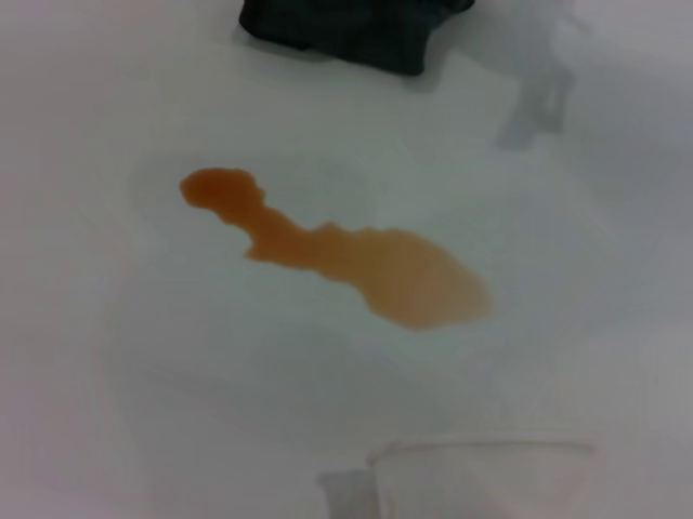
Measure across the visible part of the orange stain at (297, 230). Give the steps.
Physical size: about 14.7 cm
Edge pixels: (184, 180), (486, 314)
Size in the image = sqrt((486 - 184)^2 + (314 - 180)^2) = 330 px
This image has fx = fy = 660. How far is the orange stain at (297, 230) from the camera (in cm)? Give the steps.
Depth = focal length * physical size / size in the image = 660 * 14.7 / 330 = 29.4 cm
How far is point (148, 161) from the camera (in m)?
0.30
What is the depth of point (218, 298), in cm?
26.9
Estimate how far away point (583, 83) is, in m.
0.38
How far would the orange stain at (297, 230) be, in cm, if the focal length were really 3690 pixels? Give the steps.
Depth = focal length * physical size / size in the image = 3690 * 14.7 / 330 = 164.4 cm
